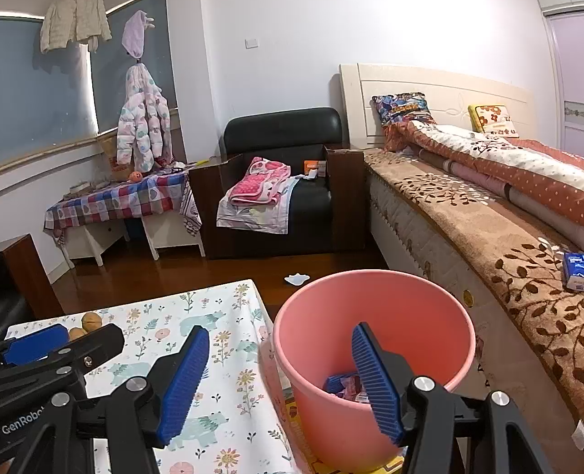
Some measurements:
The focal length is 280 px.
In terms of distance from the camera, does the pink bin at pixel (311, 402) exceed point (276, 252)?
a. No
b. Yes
a

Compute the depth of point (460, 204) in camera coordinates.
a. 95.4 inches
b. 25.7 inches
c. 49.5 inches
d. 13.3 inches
b

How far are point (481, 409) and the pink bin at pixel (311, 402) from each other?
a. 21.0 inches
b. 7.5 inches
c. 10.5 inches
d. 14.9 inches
b

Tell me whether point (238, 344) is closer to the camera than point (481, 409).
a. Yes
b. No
b

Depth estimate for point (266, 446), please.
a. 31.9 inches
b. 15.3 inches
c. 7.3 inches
c

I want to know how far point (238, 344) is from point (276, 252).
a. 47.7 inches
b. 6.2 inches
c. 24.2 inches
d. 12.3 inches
a

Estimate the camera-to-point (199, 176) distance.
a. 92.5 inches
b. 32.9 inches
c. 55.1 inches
c

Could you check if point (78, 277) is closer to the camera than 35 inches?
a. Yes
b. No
b

